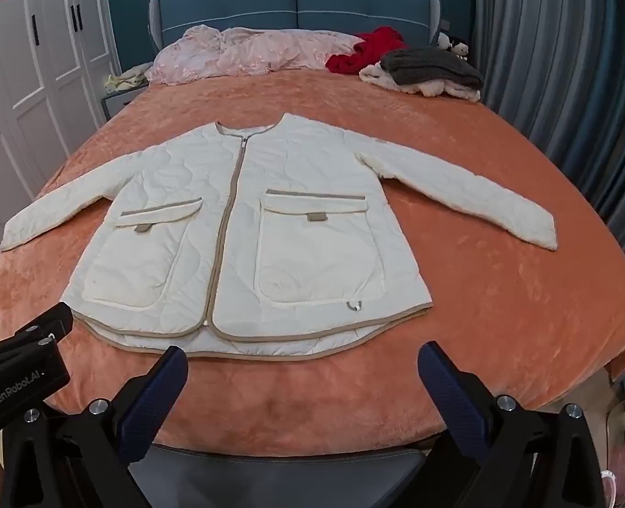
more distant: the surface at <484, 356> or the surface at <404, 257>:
surface at <404, 257>
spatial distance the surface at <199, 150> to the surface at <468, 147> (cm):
71.7
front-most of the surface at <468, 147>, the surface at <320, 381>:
surface at <320, 381>
